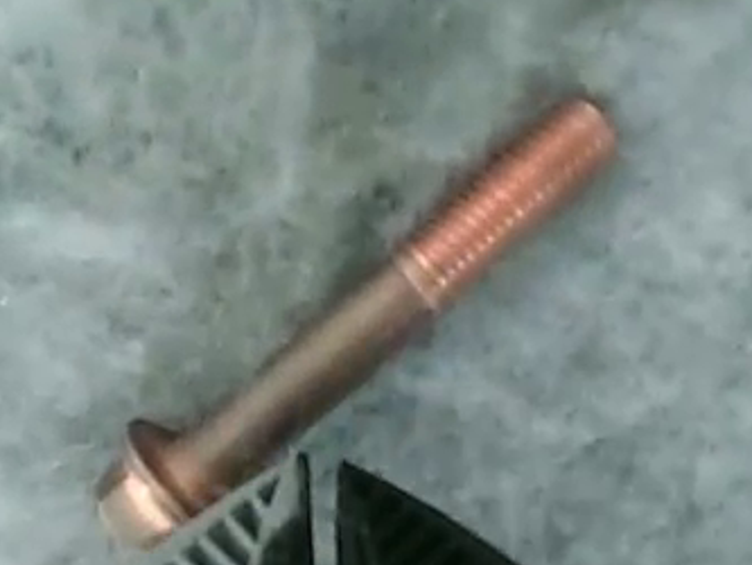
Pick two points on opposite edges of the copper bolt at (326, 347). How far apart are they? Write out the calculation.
Real size ≈ 8.2 cm
Edges: (102, 516), (615, 131)
Size in pixels = √((615 − 102)² + (516 − 131)²) = 641 px
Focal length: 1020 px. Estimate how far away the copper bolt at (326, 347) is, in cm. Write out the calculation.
Distance from the camera = focal length × real size / size in pixels = 1020 × 8.2 / 641 = 13.0 cm
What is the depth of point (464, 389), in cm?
13.8
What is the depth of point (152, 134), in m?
0.12
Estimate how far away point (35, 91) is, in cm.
12.3
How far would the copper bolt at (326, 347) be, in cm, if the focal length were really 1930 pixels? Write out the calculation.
Distance from the camera = focal length × real size / size in pixels = 1930 × 8.2 / 641 = 24.7 cm
